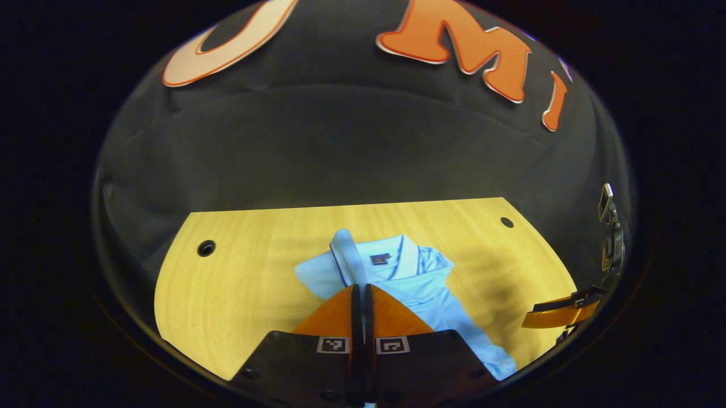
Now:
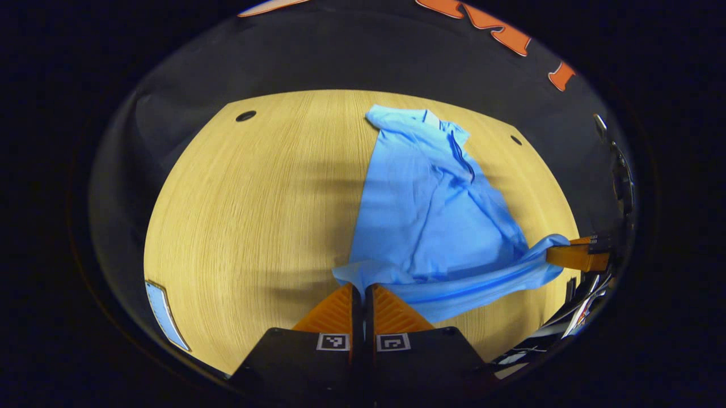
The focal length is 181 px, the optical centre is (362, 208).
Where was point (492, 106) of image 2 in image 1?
[477, 188]
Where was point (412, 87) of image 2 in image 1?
[385, 192]
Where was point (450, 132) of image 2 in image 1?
[432, 273]
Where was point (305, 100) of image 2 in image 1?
[266, 226]
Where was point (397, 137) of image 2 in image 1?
hidden
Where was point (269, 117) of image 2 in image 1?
[230, 252]
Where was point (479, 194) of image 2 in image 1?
hidden
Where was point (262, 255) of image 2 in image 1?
out of view
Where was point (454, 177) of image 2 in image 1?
hidden
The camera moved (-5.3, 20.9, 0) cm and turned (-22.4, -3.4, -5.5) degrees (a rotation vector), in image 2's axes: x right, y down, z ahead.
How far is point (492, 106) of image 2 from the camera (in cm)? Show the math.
In image 1: (477, 188)
Lens distortion: too large to triangulate
Depth by eye: about 44.7 cm
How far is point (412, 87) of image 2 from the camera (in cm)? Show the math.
In image 1: (385, 192)
Lens distortion: too large to triangulate
Depth by eye: about 44.1 cm
